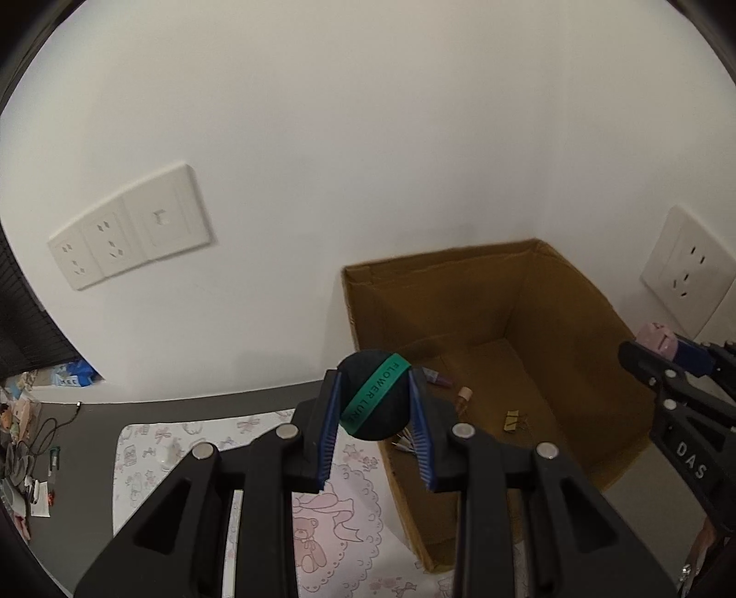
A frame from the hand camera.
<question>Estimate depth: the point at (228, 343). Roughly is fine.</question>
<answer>~35 cm</answer>
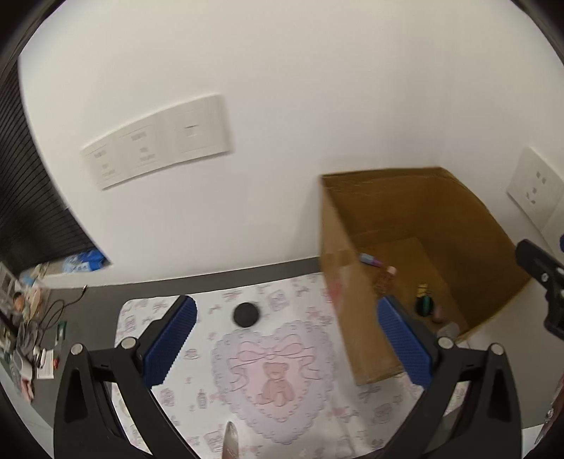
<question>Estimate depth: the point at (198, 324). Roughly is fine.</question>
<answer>~39 cm</answer>
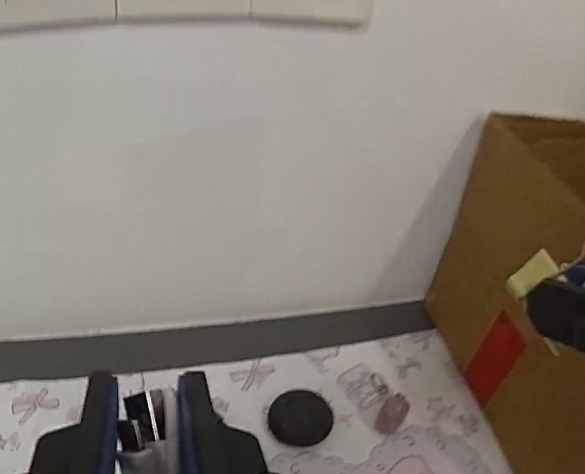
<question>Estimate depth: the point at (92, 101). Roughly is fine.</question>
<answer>~32 cm</answer>
